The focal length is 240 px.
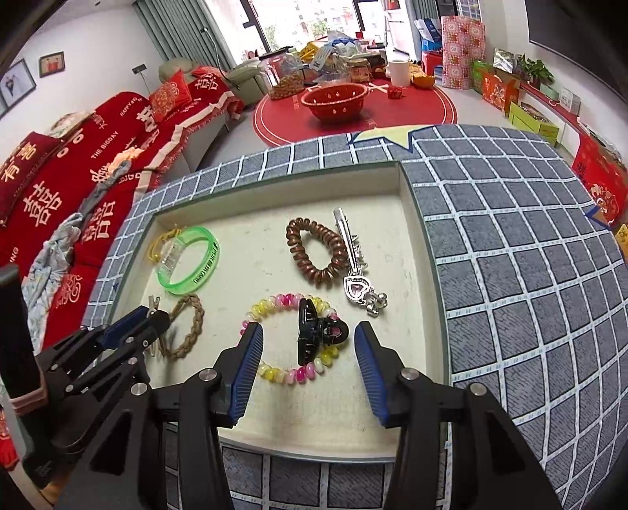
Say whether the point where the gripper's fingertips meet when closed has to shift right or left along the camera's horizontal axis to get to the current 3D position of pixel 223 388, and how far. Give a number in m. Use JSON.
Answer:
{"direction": "left", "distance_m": 0.030}

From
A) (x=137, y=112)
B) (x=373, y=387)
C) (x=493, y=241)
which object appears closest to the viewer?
(x=373, y=387)

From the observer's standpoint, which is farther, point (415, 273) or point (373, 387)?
point (415, 273)

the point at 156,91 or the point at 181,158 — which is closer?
the point at 181,158

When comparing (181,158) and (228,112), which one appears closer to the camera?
(181,158)

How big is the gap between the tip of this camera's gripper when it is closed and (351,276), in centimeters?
5.7

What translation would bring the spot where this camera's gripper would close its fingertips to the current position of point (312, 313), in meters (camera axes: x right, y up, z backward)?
(0.002, 0.007, -0.024)

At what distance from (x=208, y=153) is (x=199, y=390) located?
6.777 feet

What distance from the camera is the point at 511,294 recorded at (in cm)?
13.0

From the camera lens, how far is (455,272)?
15.5 cm

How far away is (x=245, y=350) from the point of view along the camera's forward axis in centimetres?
9.4

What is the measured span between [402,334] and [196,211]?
0.241 meters

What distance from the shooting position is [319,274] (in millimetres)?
172

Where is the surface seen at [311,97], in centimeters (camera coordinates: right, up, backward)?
(1.1, 48.0, -55.9)

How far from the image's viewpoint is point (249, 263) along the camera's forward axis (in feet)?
0.683

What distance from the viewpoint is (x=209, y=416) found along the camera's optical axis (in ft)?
0.193

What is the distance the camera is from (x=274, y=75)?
874 mm

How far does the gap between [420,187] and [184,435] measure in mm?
246

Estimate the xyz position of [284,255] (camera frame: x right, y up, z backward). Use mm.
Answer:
(-19, 10, -202)

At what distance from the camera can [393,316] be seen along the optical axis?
0.499 feet

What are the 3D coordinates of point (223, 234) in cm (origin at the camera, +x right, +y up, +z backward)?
(-8.7, 3.4, -23.9)

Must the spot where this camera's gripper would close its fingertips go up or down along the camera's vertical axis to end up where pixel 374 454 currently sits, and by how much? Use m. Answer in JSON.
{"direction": "down", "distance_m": 0.054}

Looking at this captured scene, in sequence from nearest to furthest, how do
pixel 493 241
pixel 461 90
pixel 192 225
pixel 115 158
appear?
1. pixel 493 241
2. pixel 192 225
3. pixel 115 158
4. pixel 461 90

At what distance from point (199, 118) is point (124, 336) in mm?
1630

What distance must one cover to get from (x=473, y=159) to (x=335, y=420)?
0.955ft

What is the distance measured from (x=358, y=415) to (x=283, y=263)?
12.9 cm

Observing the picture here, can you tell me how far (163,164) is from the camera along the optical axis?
957mm
